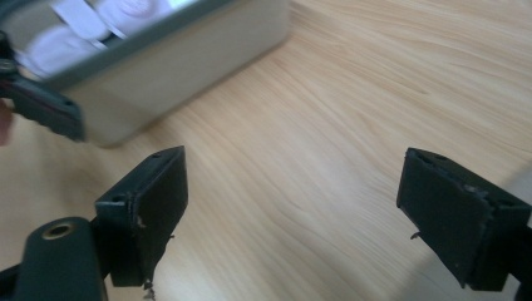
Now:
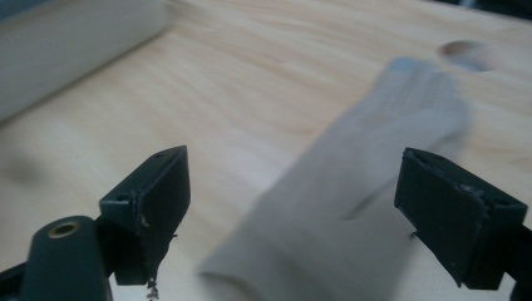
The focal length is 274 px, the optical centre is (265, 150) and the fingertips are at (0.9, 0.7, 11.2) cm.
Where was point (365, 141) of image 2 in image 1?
out of view
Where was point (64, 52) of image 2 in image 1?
[198, 64]
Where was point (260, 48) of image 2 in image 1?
[396, 72]
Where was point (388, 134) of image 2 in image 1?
out of view
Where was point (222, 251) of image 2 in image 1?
out of view
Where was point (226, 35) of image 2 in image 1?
[354, 52]
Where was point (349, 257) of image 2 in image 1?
out of view
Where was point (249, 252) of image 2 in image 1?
out of view
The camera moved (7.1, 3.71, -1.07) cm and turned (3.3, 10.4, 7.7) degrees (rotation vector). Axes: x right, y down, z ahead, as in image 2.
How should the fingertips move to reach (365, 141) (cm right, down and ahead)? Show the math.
Same point in image 1: out of view, so can't triangulate
Depth ≈ 19.2 cm
Right of the camera = (x - centre x) * depth / focal length = (365 - 265) * 19.2 / 274 = 7.0 cm
Down from the camera = (y - centre y) * depth / focal length = (141 - 150) * 19.2 / 274 = -0.6 cm
Offset = (right, down, depth) - fingertips = (7.0, -0.6, 19.2) - (0.9, 0.7, 11.2) = (6.1, -1.3, 8.0) cm
Between the fingers? no
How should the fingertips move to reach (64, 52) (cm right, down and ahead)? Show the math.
Same point in image 1: (198, 64)
Lens distortion: small
Corrected for the turn = (198, 64) rotated by (-3.3, -10.4, -7.7) degrees = (133, 89)
Parallax in x = 133 - 64 = 69 px
Pixels from centre = 133 - 265 = -132 px
Depth = (focal length * move right - pixels from centre * move ahead) / parallax = (274 * 7.1 - (-132) * (-1.07)) / 69 = (1945.4 - 141.24) / 69 = 1804.16 / 69 = 26.1 cm
Right of the camera ≈ -19.4 cm
Down from the camera ≈ -9.5 cm
Offset = (right, down, depth) - fingertips = (-19.4, -9.5, 26.1) - (0.9, 0.7, 11.2) = (-20.3, -10.2, 14.9) cm
Between the fingers? no
